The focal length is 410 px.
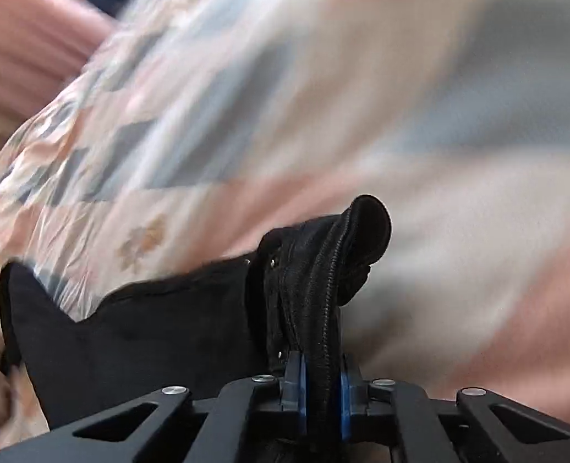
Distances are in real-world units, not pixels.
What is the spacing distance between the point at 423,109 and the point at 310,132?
0.086 metres

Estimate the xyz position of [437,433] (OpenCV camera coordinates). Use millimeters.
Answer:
(28, 38, 67)

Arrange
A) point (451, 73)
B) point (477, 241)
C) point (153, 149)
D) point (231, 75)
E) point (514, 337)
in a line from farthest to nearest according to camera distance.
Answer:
1. point (153, 149)
2. point (231, 75)
3. point (451, 73)
4. point (477, 241)
5. point (514, 337)

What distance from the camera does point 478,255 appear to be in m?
0.158

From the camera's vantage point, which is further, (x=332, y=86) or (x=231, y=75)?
(x=231, y=75)

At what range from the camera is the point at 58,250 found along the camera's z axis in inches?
24.25

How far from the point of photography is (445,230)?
0.175 meters

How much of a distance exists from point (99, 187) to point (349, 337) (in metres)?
0.504

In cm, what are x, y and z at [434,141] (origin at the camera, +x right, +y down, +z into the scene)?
(7.7, -4.8, 20.0)

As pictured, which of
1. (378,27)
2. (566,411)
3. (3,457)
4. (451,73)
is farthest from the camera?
(378,27)

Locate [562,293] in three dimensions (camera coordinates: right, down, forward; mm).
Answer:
(103, 22, 127)

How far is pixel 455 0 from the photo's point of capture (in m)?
0.208

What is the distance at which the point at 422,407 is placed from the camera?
0.079m

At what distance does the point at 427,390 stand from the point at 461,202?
8.5 centimetres

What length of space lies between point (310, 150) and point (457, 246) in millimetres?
133

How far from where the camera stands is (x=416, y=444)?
2.51 inches

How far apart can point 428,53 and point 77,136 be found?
79.9cm

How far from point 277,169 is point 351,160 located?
6.7 cm

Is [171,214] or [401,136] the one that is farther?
[171,214]

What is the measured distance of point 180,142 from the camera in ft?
1.307

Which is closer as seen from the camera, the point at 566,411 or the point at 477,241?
the point at 566,411

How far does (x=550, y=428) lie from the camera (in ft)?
0.203

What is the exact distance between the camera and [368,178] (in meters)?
0.226
